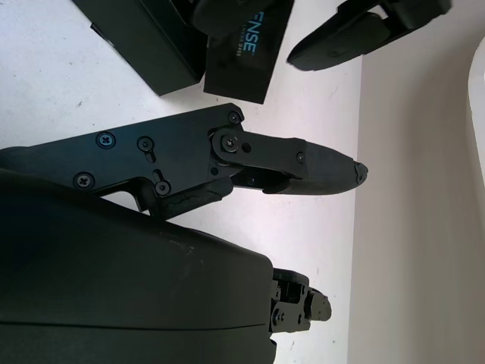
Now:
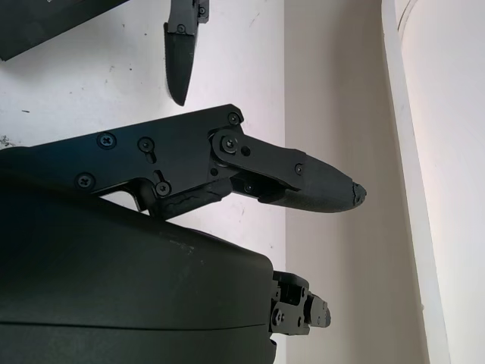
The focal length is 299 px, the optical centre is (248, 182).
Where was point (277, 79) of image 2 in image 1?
[350, 148]
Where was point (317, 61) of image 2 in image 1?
[390, 131]
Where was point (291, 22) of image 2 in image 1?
[362, 91]
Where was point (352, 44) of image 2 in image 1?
[429, 115]
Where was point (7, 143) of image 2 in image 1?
hidden
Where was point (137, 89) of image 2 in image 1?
hidden
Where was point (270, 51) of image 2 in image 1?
[344, 120]
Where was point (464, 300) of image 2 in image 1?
out of view
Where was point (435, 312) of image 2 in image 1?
out of view
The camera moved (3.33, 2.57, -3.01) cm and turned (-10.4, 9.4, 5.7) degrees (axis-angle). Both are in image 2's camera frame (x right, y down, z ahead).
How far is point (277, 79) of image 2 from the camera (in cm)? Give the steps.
In image 1: (350, 148)
Lens distortion: small
With the camera's turn undone = (350, 148) rotated by (10.4, -9.4, -5.7) degrees = (294, 86)
Disparity in x = 294 − 277 = 17 px
Pixels from centre = 294 − 248 = 46 px
Depth = (focal length × move right − pixels from centre × move ahead) ÷ disparity = (299 × 3.33 − 46 × (-3.01)) ÷ 17 = (995.67 − (-138.46)) ÷ 17 = 1134.13 ÷ 17 = 66.7 cm
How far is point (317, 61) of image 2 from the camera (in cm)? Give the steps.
In image 1: (390, 131)
Lens distortion: small
With the camera's turn undone = (390, 131) rotated by (10.4, -9.4, -5.7) degrees = (331, 66)
Disparity in x = 331 − 317 = 14 px
Pixels from centre = 331 − 248 = 83 px
Depth = (focal length × move right − pixels from centre × move ahead) ÷ disparity = (299 × 3.33 − 83 × (-3.01)) ÷ 14 = (995.67 − (-249.83)) ÷ 14 = 1245.5 ÷ 14 = 89.0 cm
